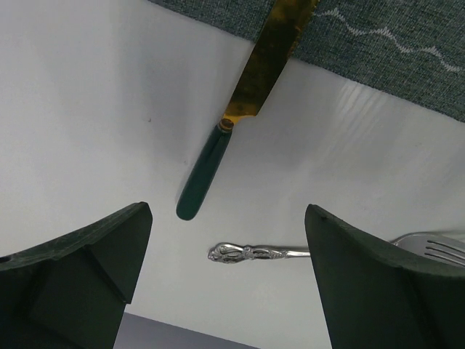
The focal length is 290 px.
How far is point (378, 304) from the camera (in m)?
0.071
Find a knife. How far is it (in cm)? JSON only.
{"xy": [289, 14], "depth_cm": 11.4}
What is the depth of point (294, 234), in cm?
20.7
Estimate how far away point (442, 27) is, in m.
0.111
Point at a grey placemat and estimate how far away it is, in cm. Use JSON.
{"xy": [401, 47], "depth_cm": 11.8}
